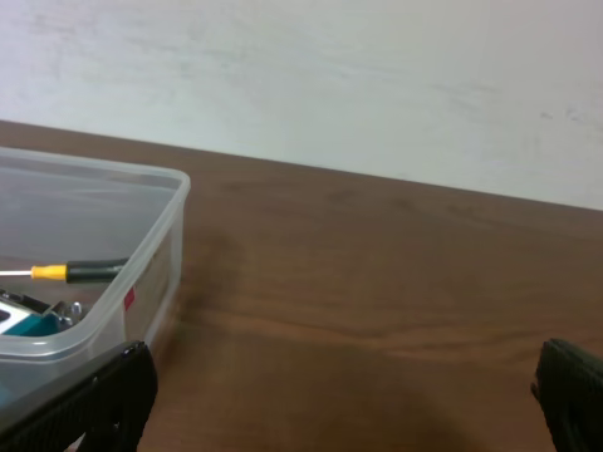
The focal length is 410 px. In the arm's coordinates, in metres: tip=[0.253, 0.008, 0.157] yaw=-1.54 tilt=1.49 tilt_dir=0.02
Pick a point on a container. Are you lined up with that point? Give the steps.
Container: at (38, 209)
Where the gripper would land if lowered straight down: below the picture
Gap right in the picture ~ -0.235 m
Gap up in the picture ~ 0.227 m
Picture right, in the arm's axes = (cos(yaw), sin(yaw)) = (cos(-1.54), sin(-1.54)) = (0.031, -1.000)
Picture up, in the arm's axes = (-sin(yaw), cos(yaw)) = (1.000, 0.031)
Move = gap right * picture right + gap up * picture up = -0.235 * (0.031, -1.000) + 0.227 * (1.000, 0.031) = (0.220, 0.242) m
New position = tip + move = (0.253, 0.008) + (0.220, 0.242) = (0.473, 0.250) m
Length of the move = sqrt(0.220**2 + 0.242**2) = 0.327 m
Lined up (within 0.02 m)? 0.327 >= 0.02, so no
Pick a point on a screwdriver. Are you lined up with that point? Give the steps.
Screwdriver: at (78, 270)
Where the gripper would land if lowered straight down: below the picture
Gap right in the picture ~ -0.186 m
Gap up in the picture ~ 0.188 m
Picture right, in the arm's axes = (cos(yaw), sin(yaw)) = (cos(-1.54), sin(-1.54)) = (0.031, -1.000)
Picture up, in the arm's axes = (-sin(yaw), cos(yaw)) = (1.000, 0.031)
Move = gap right * picture right + gap up * picture up = -0.186 * (0.031, -1.000) + 0.188 * (1.000, 0.031) = (0.182, 0.192) m
New position = tip + move = (0.253, 0.008) + (0.182, 0.192) = (0.435, 0.200) m
Length of the move = sqrt(0.182**2 + 0.192**2) = 0.265 m
Lined up (within 0.02 m)? 0.265 >= 0.02, so no
